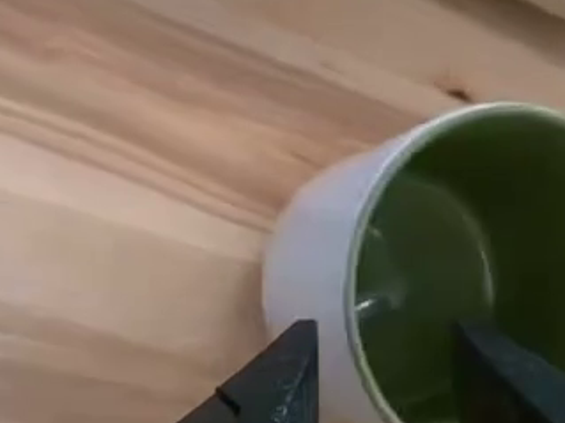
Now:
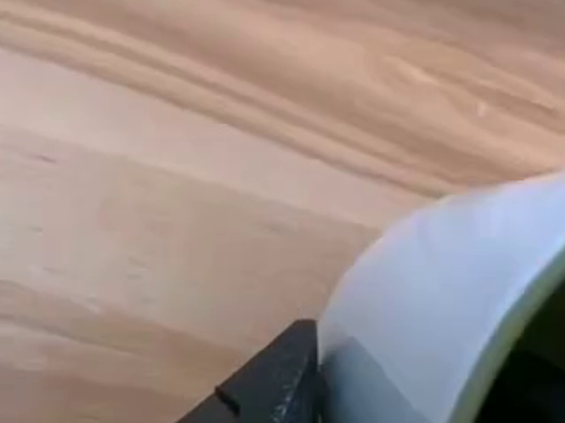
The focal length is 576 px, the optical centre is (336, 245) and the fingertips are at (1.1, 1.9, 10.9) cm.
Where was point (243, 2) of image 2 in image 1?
[157, 100]
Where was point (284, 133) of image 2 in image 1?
[189, 196]
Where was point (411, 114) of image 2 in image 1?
[282, 185]
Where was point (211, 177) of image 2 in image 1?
[135, 225]
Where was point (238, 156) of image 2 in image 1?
[156, 211]
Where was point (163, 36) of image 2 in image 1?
[99, 122]
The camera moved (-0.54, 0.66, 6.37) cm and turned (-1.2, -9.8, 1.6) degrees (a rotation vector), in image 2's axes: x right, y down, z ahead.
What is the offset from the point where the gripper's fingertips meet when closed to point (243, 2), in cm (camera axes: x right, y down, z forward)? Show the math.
Same point in image 1: (157, 100)
Lens distortion: small
Without the rotation = (157, 100) rotated by (1.2, 9.8, -1.6) degrees = (256, 96)
Shift in y = 96 - 2 = 94 px
Pixels from centre = 96 - 245 = -149 px
Depth = (focal length × move down - pixels from centre × move ahead) / shift = (576 × 0.66 - (-149) × 6.37) / 94 = (380.16 - (-949.13)) / 94 = 1329.29 / 94 = 14.1 cm
Right of the camera = (x - centre x) × depth / focal length = (243 - 336) × 14.1 / 576 = -2.3 cm
Down from the camera = (y - centre y) × depth / focal length = (2 - 245) × 14.1 / 576 = -5.9 cm
From the fingertips = (right, down, depth) - fingertips = (-2.3, -5.9, 14.1) - (1.1, 1.9, 10.9) = (-3.4, -7.8, 3.2) cm
Between the fingers? no
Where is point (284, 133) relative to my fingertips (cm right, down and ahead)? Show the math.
Same point in image 1: (189, 196)
Lens distortion: small
Without the rotation = (189, 196) rotated by (1.2, 9.8, -1.6) degrees = (289, 188)
Shift in y = 188 - 133 = 55 px
Pixels from centre = 188 - 245 = -57 px
Depth = (focal length × move down - pixels from centre × move ahead) / shift = (576 × 0.66 - (-57) × 6.37) / 55 = (380.16 - (-363.09)) / 55 = 743.25 / 55 = 13.5 cm
Right of the camera = (x - centre x) × depth / focal length = (284 - 336) × 13.5 / 576 = -1.2 cm
Down from the camera = (y - centre y) × depth / focal length = (133 - 245) × 13.5 / 576 = -2.6 cm
From the fingertips = (right, down, depth) - fingertips = (-1.2, -2.6, 13.5) - (1.1, 1.9, 10.9) = (-2.3, -4.5, 2.6) cm
Between the fingers? no
